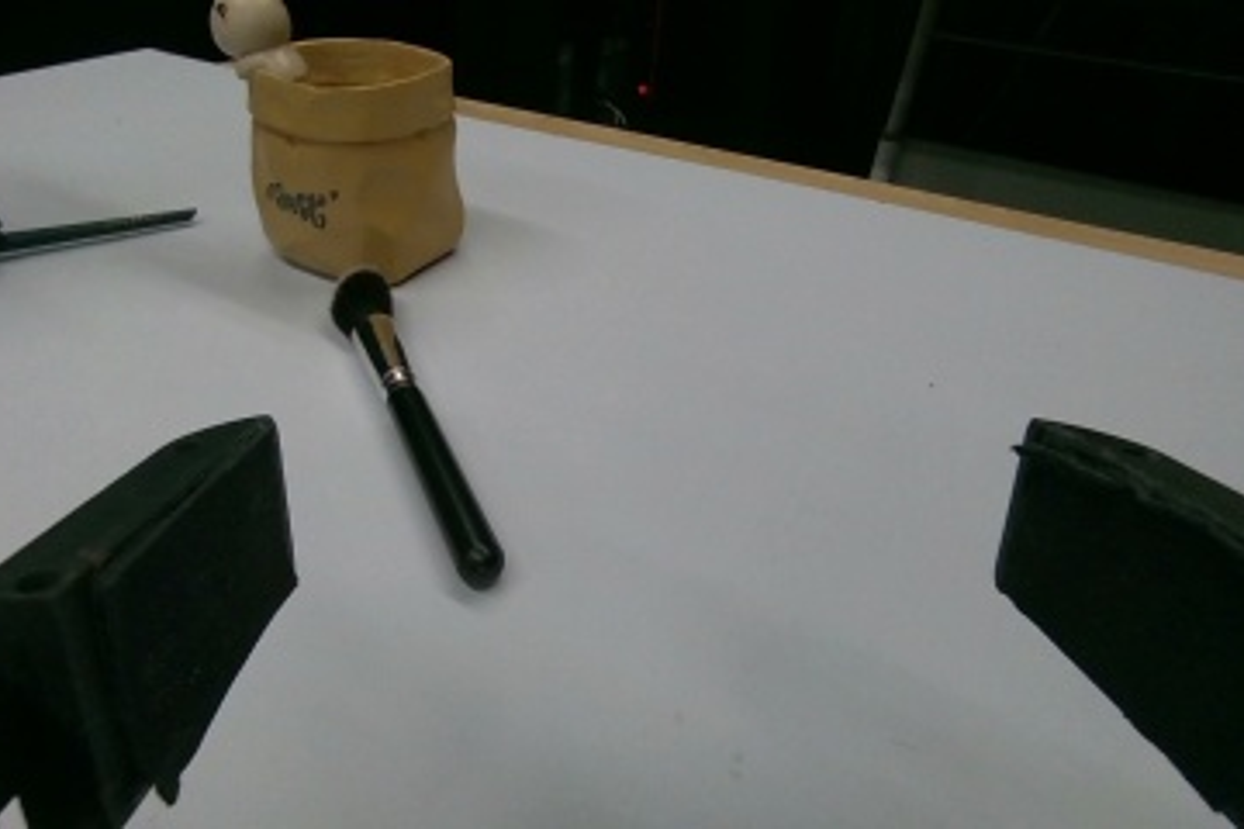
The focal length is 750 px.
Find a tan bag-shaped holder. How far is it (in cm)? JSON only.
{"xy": [361, 208], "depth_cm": 27.7}
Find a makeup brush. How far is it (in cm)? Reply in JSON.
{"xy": [361, 298], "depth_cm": 26.2}
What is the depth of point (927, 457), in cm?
22.1
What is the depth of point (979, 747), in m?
0.15
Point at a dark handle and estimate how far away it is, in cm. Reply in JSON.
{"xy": [478, 554], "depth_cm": 17.4}
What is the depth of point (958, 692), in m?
0.16
